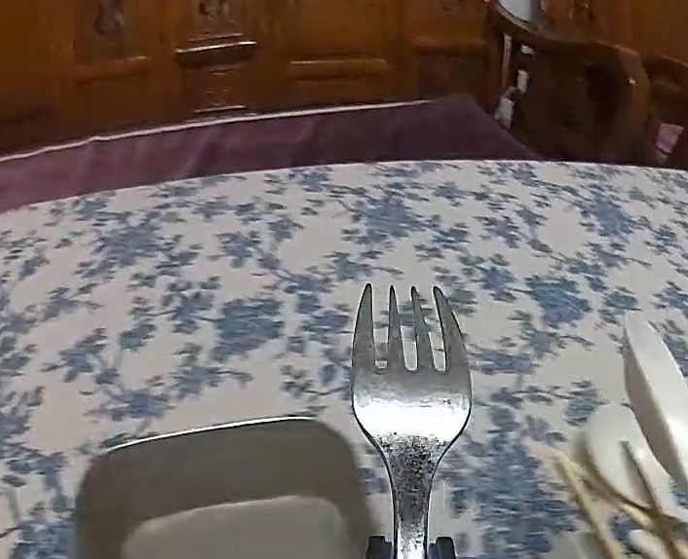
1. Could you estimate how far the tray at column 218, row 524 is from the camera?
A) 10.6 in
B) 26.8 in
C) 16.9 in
A
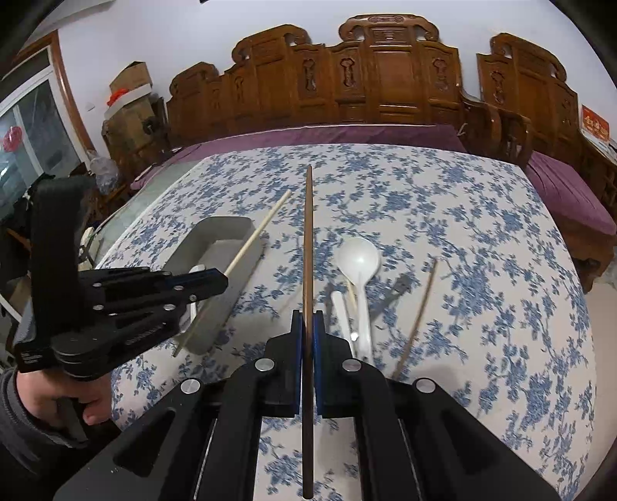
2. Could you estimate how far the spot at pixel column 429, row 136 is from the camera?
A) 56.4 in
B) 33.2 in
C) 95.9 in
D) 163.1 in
B
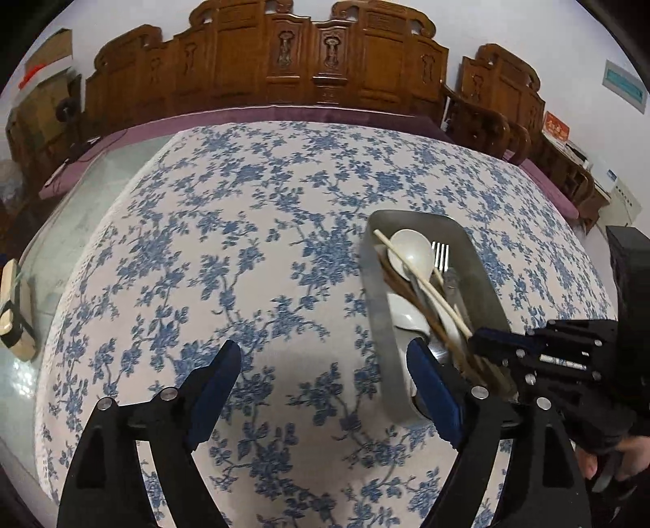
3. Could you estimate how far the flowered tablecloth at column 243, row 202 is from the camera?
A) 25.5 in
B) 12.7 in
B
